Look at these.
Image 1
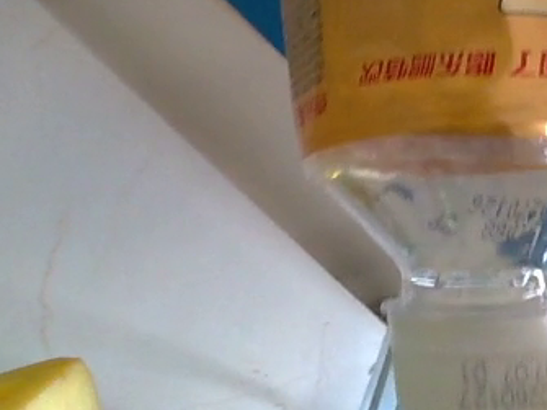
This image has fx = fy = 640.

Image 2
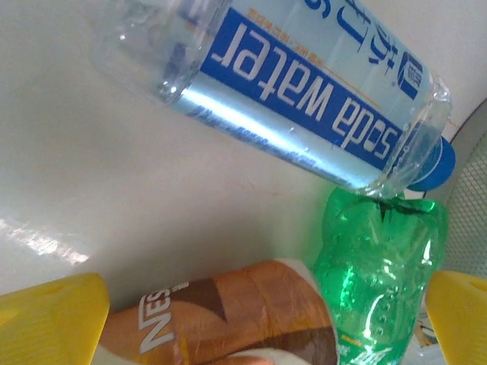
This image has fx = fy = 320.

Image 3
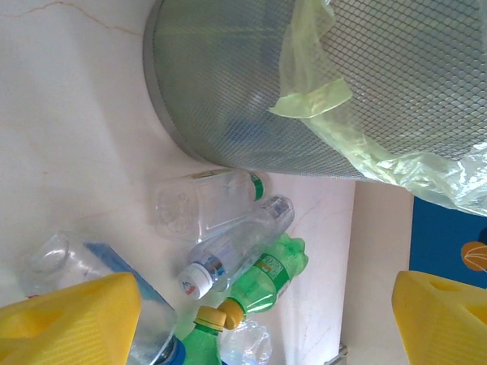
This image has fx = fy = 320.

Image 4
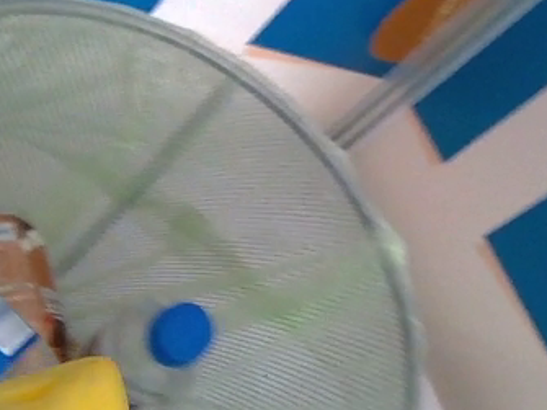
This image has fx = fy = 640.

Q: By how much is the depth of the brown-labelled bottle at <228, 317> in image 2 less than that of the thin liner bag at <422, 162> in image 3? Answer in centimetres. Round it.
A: 4 cm
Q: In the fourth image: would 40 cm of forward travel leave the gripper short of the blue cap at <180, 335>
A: no
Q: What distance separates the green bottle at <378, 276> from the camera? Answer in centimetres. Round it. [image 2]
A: approx. 15 cm
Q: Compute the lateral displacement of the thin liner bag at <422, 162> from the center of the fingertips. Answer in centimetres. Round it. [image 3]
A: right 8 cm
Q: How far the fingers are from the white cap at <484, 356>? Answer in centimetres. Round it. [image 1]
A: approx. 2 cm
